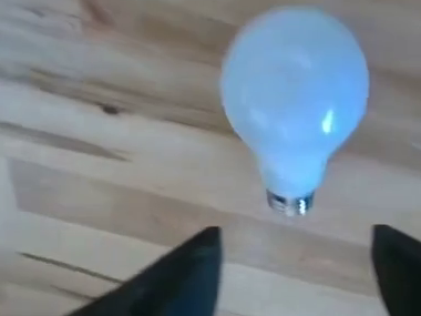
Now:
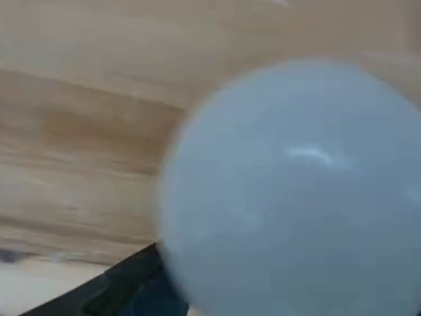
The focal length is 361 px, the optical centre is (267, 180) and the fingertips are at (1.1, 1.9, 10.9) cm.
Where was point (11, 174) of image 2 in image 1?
[118, 56]
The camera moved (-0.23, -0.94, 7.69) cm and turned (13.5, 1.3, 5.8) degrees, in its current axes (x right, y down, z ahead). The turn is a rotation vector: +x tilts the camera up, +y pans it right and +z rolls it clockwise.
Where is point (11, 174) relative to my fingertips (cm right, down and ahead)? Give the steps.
Match in image 1: (118, 56)
Lens distortion: small
Without the rotation = (118, 56) rotated by (-13.5, -1.3, -5.8) degrees = (108, 160)
Parallax in x = 108 − 11 = 97 px
Pixels from centre = 108 − 267 = -159 px
Depth = (focal length × move right − pixels from centre × move ahead) / parallax = (361 × (-0.23) − (-159) × 7.69) / 97 = (-83.03 − (-1222.71)) / 97 = 1139.68 / 97 = 11.7 cm
Right of the camera = (x − centre x) × depth / focal length = (11 − 267) × 11.7 / 361 = -8.3 cm
Down from the camera = (y − centre y) × depth / focal length = (174 − 180) × 11.7 / 361 = -0.2 cm
Offset = (right, down, depth) − fingertips = (-8.3, -0.2, 11.7) − (1.1, 1.9, 10.9) = (-9.4, -2.1, 0.8) cm
Between the fingers? no
